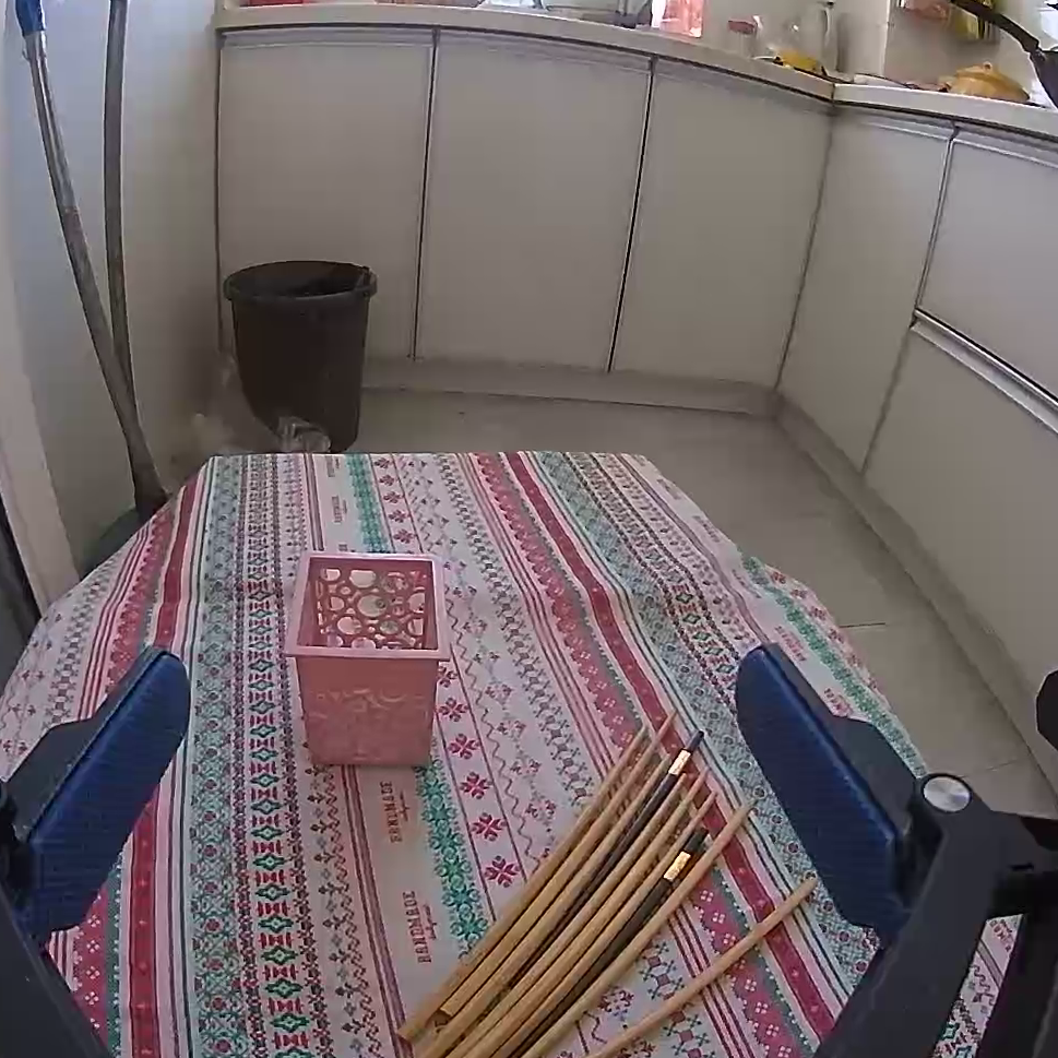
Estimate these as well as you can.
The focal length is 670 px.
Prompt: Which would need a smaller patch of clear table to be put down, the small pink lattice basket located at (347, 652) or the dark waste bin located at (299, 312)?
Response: the small pink lattice basket

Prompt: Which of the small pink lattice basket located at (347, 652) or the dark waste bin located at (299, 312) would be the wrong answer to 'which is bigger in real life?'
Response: the small pink lattice basket

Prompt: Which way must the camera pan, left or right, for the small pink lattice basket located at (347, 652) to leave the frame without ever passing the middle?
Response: right

